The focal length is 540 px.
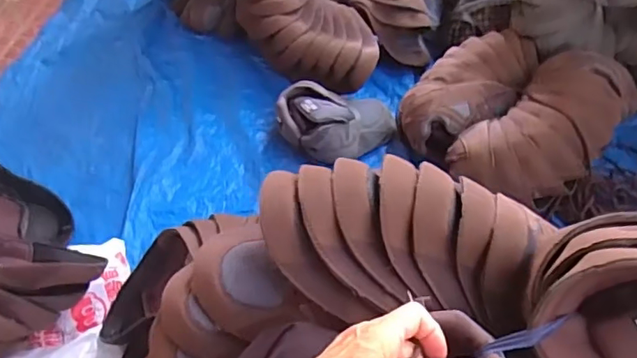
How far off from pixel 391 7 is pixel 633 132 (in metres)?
0.580

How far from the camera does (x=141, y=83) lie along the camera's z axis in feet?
4.038

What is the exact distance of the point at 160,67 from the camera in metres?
1.261

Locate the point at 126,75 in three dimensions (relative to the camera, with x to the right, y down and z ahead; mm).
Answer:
(-439, -236, 1245)

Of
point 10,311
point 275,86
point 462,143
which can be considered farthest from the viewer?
point 275,86

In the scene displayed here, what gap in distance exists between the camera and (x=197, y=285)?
505 millimetres

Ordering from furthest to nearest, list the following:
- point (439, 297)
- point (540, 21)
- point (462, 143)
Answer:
point (540, 21) > point (462, 143) > point (439, 297)

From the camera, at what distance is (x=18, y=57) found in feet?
4.279

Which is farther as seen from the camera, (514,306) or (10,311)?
(10,311)

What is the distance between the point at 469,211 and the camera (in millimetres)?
463

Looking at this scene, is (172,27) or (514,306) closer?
(514,306)

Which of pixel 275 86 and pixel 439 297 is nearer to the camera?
pixel 439 297

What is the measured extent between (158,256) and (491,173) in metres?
0.561

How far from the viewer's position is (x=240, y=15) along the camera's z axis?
1207 millimetres

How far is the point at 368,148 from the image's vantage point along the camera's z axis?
1.090 meters

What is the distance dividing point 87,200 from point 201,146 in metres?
0.242

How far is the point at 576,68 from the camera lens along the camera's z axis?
0.979 meters

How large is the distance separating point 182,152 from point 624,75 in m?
0.878

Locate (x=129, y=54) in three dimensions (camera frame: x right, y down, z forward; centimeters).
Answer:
(-44.4, -29.1, 127.9)

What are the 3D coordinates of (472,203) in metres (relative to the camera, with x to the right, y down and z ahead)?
(0.135, 0.021, 0.466)

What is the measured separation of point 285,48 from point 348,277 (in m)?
0.765

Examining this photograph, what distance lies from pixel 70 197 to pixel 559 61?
0.956 meters

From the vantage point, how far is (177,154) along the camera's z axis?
1103 mm
